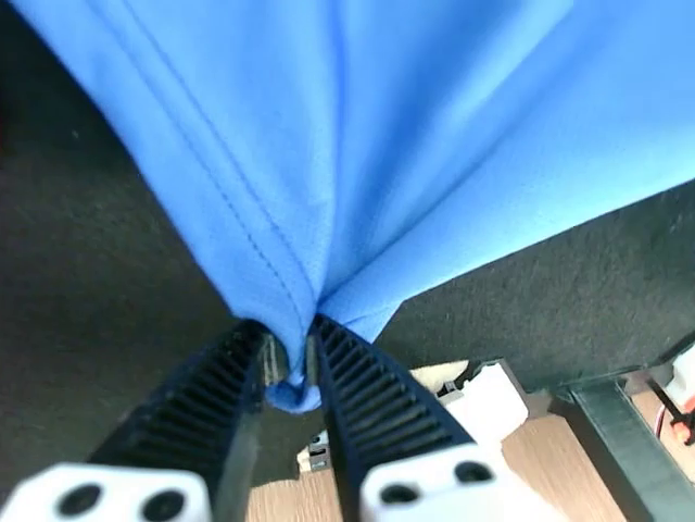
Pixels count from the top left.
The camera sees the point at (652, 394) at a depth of 0.299 metres.
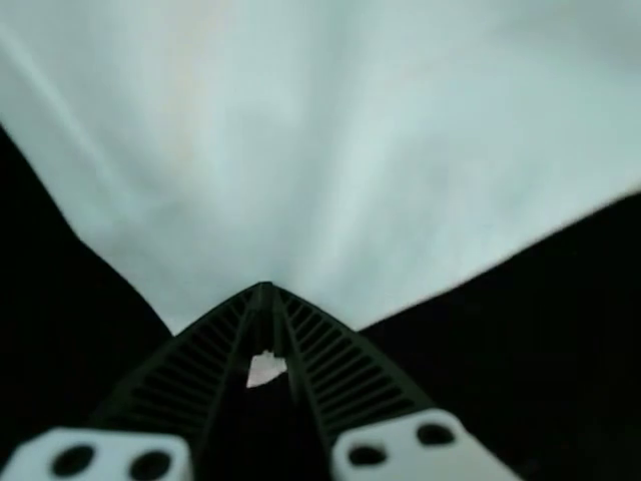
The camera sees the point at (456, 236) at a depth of 0.135 metres.
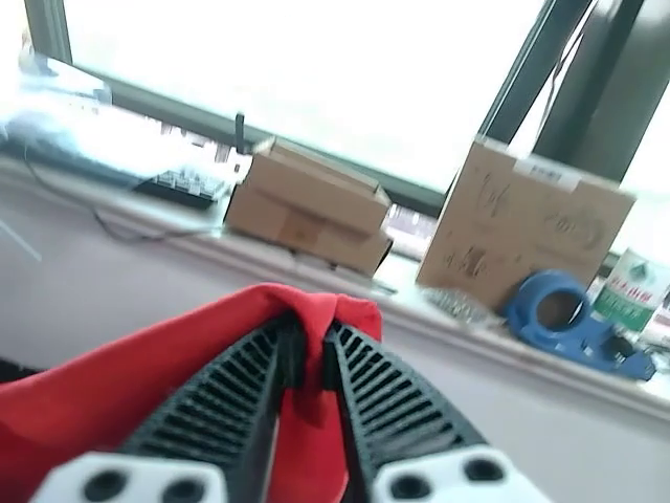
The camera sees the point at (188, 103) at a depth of 0.862 metres.
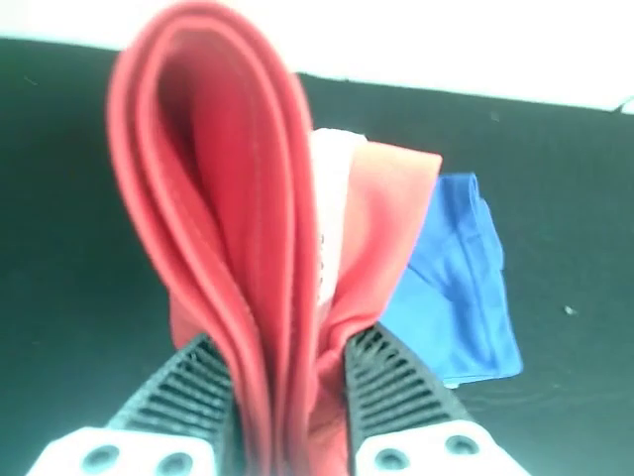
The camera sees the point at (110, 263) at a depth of 0.341 metres.
